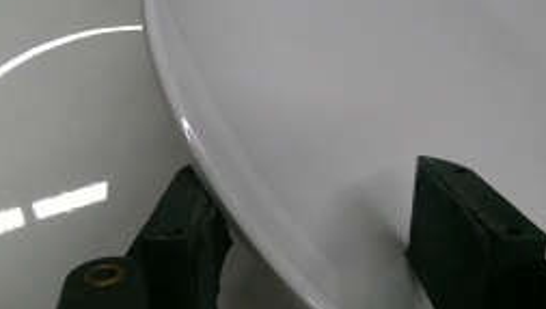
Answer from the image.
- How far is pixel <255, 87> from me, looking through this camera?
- Pixel <255, 87> sits 4.0 inches from the camera.
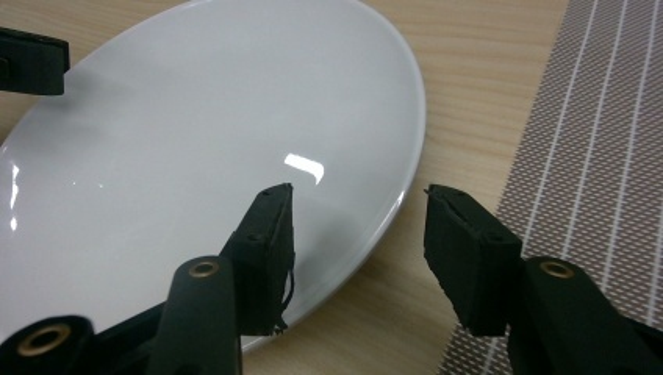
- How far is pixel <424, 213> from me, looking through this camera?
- Pixel <424, 213> sits 5.5 inches from the camera.
